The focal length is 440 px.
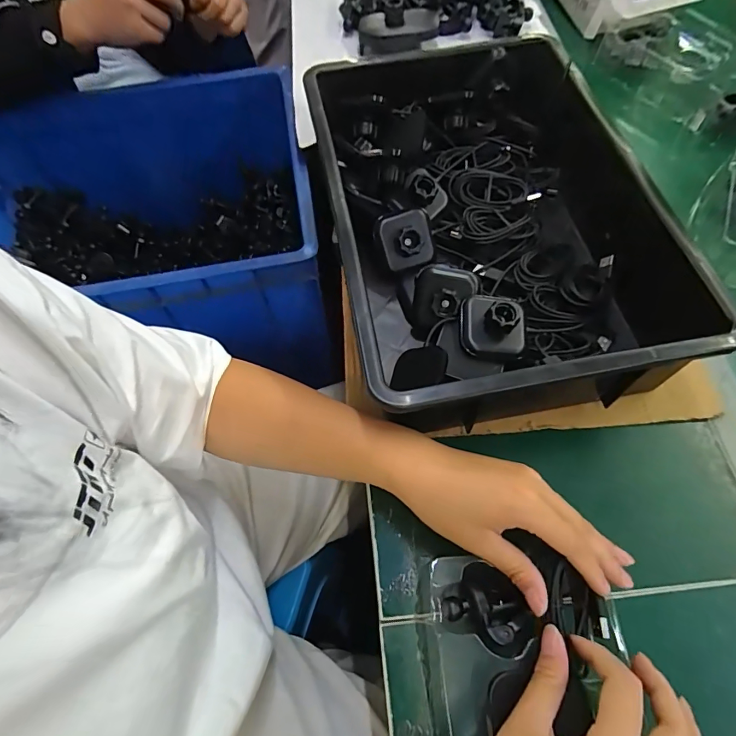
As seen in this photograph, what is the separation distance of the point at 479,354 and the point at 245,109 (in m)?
0.653

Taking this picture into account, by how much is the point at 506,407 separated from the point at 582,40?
64.5 cm

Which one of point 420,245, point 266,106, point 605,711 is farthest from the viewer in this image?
point 266,106

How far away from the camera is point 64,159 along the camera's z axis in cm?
81.1

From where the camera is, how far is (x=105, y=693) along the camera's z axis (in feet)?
0.701

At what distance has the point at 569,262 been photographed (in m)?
0.448

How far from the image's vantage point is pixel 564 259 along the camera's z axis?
17.79 inches

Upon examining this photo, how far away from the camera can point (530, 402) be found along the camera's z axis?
377 mm

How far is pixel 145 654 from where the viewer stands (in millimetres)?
239

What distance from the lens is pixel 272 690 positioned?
1.305 feet

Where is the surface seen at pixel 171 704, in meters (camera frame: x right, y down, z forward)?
(-0.124, 0.214, 0.252)

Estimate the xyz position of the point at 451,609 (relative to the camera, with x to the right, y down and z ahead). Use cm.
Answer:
(5.7, 16.7, 27.8)

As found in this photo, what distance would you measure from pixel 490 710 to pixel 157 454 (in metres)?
0.283

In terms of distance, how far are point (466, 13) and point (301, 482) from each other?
707 millimetres

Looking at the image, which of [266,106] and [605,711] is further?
[266,106]

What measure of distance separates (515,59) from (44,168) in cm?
76.8

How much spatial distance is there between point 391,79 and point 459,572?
0.498 m

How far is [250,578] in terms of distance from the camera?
0.404 m

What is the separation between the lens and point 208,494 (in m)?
0.450

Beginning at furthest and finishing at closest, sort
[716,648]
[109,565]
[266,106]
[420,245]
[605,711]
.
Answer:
[266,106] → [420,245] → [716,648] → [109,565] → [605,711]

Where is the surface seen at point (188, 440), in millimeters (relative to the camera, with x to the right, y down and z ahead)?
(-141, 61, 341)

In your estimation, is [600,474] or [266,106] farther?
[266,106]

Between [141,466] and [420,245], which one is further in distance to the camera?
[420,245]
